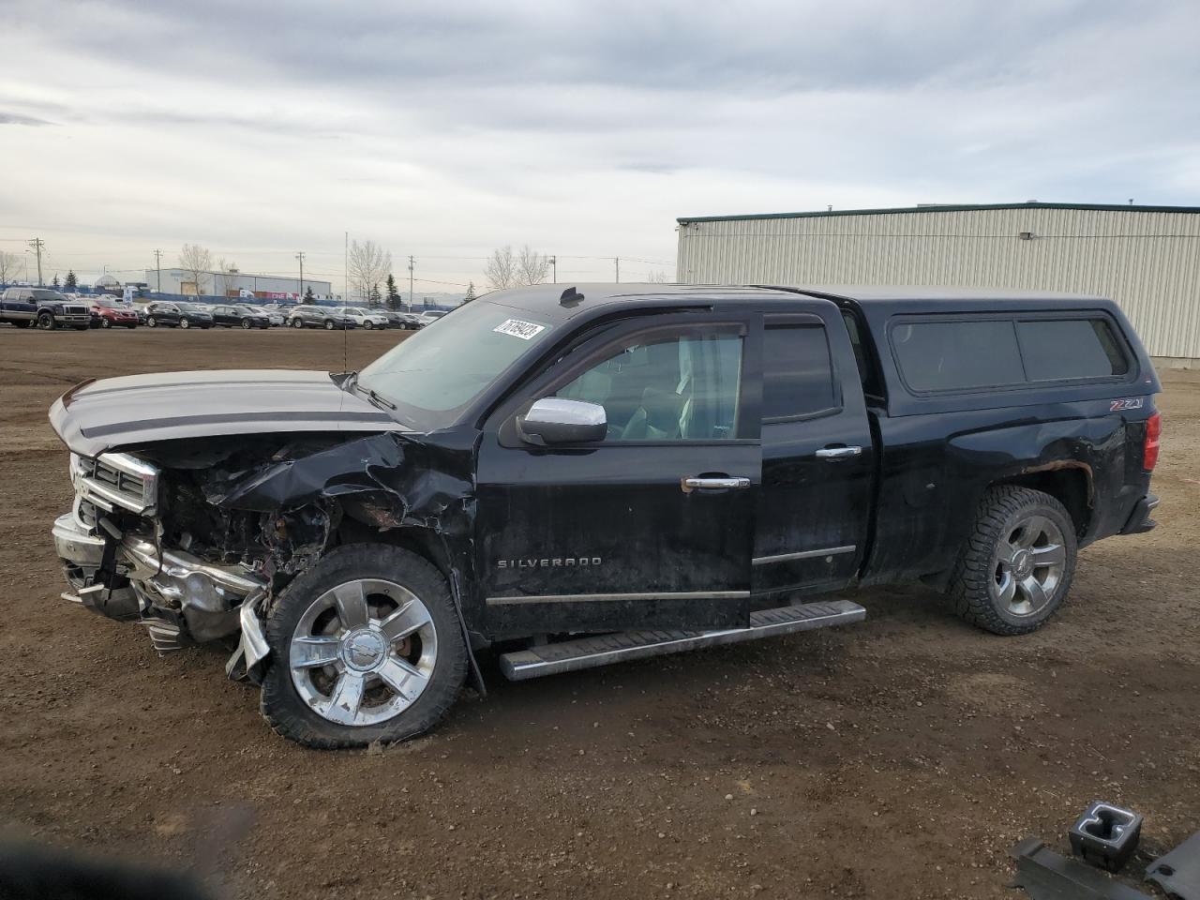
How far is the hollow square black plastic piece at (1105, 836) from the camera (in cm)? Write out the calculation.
Opposite edges: (1071, 827), (1136, 850)
Actual size ≈ 22.6 cm
Apparent size = √((1136 − 1071)² + (850 − 827)²) = 69 px
Focal length ≈ 980 px
Distance from the camera = focal length × actual size ÷ apparent size = 980 × 22.6 ÷ 69 = 321.0 cm
